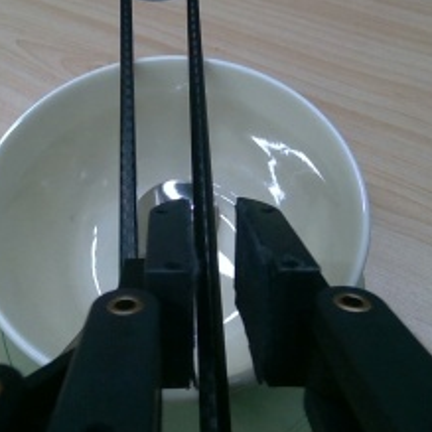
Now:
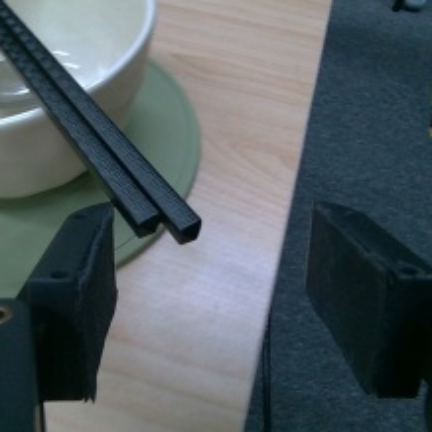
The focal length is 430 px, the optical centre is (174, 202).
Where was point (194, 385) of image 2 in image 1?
out of view
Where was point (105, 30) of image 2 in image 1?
[281, 180]
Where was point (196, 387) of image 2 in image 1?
out of view
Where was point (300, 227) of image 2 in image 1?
hidden
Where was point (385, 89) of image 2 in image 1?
out of view
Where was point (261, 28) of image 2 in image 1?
out of view
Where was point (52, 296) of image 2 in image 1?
on the gripper
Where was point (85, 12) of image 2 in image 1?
[261, 156]
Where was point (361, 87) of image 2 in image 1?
out of view
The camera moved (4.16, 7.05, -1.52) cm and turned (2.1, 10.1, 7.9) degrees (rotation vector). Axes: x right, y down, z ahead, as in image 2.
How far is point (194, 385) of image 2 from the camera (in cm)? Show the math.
Match in image 1: out of view, so can't triangulate
Estimated depth ≈ 14.8 cm
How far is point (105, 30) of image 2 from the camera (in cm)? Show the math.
Match in image 1: (281, 180)
Lens distortion: small
With the camera's turn undone = (281, 180) rotated by (-2.1, -10.1, -7.9) degrees = (200, 187)
Parallax in y = 187 − 30 = 157 px
Pixels from centre = 187 − 202 = -15 px
Depth = (focal length × move down − pixels from centre × move ahead) ÷ parallax = (430 × 7.05 − (-15) × (-1.52)) ÷ 157 = (3031.5 − 22.8) ÷ 157 = 3008.7 ÷ 157 = 19.2 cm
